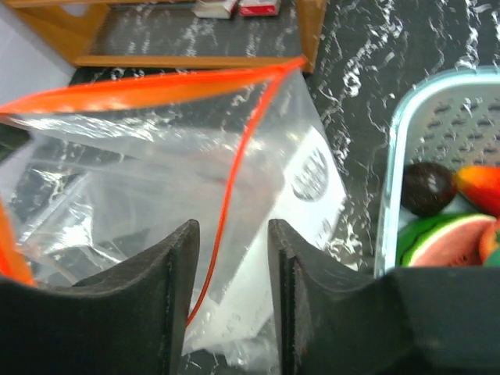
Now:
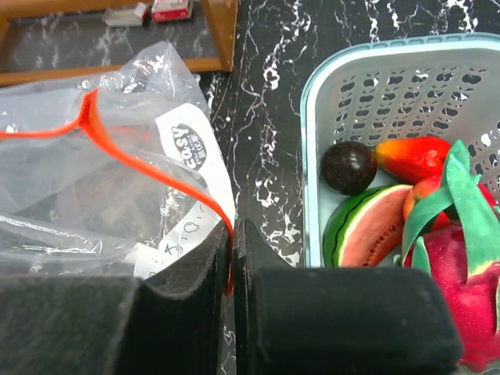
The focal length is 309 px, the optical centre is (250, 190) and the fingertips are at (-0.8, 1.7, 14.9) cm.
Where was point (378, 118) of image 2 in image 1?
[467, 142]
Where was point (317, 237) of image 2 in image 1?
[394, 252]
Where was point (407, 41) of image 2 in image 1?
out of view
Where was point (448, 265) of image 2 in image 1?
out of view
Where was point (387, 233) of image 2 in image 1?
[456, 261]
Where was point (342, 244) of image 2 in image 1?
[408, 265]
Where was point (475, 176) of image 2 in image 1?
out of view
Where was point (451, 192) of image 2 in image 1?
out of view
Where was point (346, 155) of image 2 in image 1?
[425, 176]
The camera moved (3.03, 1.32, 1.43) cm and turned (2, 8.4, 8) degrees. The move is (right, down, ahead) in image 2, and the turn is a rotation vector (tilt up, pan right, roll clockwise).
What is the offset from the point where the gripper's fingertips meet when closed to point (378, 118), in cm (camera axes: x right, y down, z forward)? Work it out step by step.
Same point in image 1: (467, 142)
Lens distortion: small, but the point shifts too little to triangulate reliably
Depth: about 33.8 cm
Right of the camera: about 14.1 cm
Down from the camera: about -8.0 cm
Offset = (right, down, depth) - fingertips = (14.1, -8.0, 33.8) - (-0.8, 1.7, 14.9) = (14.9, -9.7, 18.9) cm
Between the fingers? no
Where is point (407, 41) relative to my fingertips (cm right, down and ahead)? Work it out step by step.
Same point in image 1: out of view, so can't triangulate
Depth: about 26.4 cm
Right of the camera: about 13.6 cm
Down from the camera: about -13.0 cm
Offset = (right, down, depth) - fingertips = (13.6, -13.0, 26.4) - (-0.8, 1.7, 14.9) = (14.4, -14.7, 11.5) cm
Between the fingers? no
